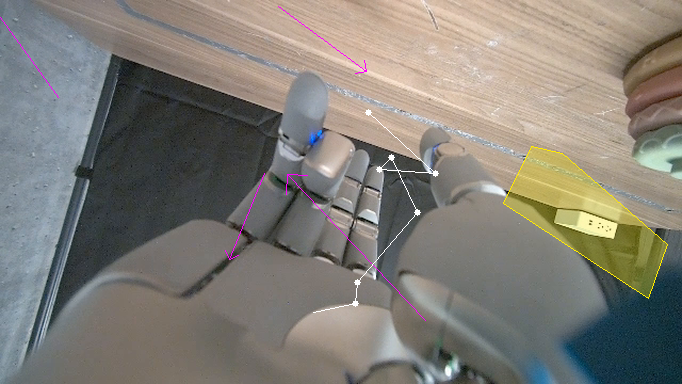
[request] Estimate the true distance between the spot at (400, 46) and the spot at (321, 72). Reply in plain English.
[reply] I'd say 0.136 metres.
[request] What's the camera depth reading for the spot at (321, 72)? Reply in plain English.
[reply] Somewhere near 0.342 metres.
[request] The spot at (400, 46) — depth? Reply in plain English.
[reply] Maybe 0.245 metres.
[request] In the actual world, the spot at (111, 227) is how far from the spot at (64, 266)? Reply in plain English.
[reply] My estimate is 0.135 metres.
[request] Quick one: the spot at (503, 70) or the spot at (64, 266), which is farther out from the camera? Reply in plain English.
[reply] I'd go with the spot at (64, 266).
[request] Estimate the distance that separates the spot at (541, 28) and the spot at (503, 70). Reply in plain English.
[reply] I'd say 0.056 metres.
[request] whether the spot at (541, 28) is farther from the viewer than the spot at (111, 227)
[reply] Nope
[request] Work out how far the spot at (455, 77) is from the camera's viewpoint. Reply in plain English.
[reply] Estimated at 0.266 metres.
